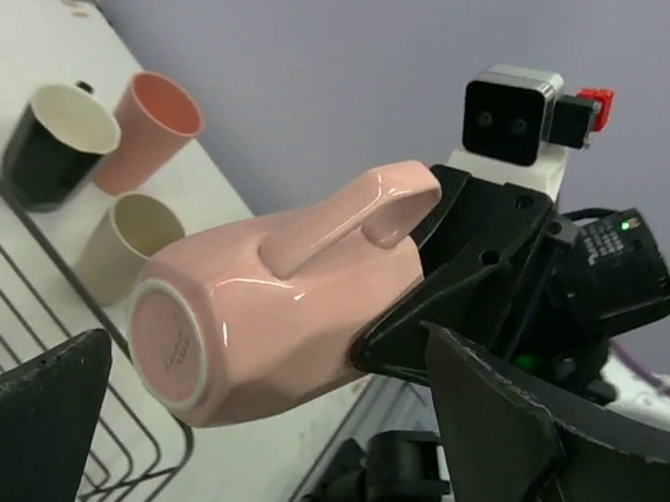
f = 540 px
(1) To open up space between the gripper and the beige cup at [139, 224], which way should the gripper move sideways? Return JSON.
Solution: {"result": "right"}
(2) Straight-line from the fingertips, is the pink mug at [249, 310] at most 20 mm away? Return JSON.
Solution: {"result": false}
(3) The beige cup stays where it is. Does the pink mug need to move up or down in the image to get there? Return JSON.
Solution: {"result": "up"}
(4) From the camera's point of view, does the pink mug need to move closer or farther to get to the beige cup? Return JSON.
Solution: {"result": "farther"}
